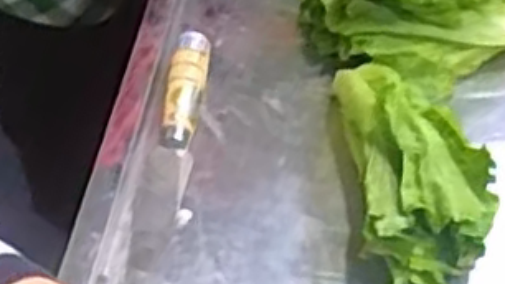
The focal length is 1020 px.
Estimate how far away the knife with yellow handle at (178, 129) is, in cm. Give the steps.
Endpoints: (189, 29), (162, 227)
True size ~ 12.8 cm
Size in the image = sqrt((189 - 162)**2 + (227 - 29)**2) = 200 px
Distance from the camera = focal length * true size / size in the image = 1020 * 12.8 / 200 = 65.3 cm
